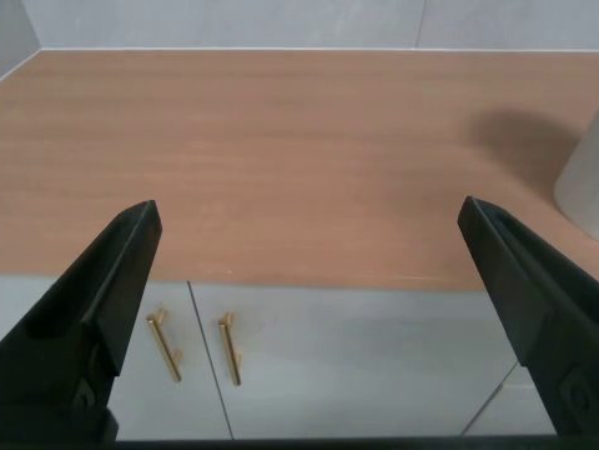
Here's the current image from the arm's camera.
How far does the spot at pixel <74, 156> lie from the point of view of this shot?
Depth: 55 cm.
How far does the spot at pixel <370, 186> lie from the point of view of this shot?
Depth: 51 cm.
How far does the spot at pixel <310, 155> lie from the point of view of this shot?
Depth: 56 cm.
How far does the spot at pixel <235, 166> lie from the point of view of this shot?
Depth: 54 cm.
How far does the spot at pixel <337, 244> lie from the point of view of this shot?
Depth: 44 cm.
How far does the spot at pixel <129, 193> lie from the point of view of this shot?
Depth: 49 cm.
